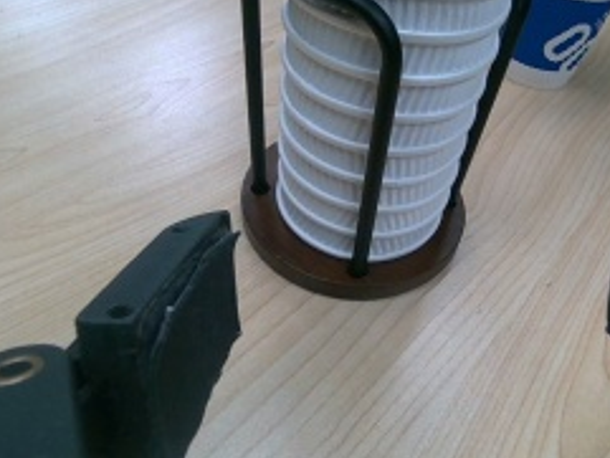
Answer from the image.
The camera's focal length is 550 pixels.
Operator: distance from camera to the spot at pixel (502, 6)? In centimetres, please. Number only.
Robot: 16.7
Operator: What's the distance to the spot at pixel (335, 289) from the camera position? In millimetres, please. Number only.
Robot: 233
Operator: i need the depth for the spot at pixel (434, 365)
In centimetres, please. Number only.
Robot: 21.7
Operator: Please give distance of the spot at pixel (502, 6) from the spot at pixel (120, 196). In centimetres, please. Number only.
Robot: 19.0
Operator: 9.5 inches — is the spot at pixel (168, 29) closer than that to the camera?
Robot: No
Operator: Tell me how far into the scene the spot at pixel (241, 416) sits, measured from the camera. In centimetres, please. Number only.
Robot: 20.1
